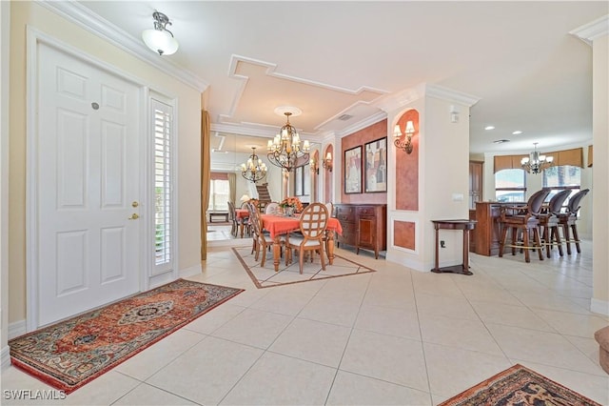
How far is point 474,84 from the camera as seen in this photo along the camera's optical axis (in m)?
3.58

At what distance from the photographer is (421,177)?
379 centimetres

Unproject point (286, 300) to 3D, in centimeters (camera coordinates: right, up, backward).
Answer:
(-18, -99, -260)

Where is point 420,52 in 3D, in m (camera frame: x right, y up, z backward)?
(1.28, 1.66, -2.81)

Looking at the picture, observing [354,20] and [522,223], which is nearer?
[354,20]

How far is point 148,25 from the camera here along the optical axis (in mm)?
2383

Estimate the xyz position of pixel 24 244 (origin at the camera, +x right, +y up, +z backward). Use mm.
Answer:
(-2092, -309, -1899)

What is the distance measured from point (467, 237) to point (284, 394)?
10.9ft

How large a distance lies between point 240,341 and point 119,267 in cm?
162

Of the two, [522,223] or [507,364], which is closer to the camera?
[507,364]

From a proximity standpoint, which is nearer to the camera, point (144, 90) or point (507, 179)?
point (144, 90)

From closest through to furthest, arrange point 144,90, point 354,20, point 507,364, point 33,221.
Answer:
1. point 507,364
2. point 33,221
3. point 354,20
4. point 144,90

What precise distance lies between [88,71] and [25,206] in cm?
130

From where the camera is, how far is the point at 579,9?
85.4 inches

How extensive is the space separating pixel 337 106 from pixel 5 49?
3.88 metres

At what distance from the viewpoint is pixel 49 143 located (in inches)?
80.8

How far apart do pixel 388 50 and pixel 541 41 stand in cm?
153

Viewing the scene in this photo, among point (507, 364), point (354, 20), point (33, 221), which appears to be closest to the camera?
point (507, 364)

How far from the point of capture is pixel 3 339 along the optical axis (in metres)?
1.53

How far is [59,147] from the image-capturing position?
6.93 ft

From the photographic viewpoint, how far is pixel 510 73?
3297 millimetres

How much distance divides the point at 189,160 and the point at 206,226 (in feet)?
4.23

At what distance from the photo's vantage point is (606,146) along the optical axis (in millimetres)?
2293
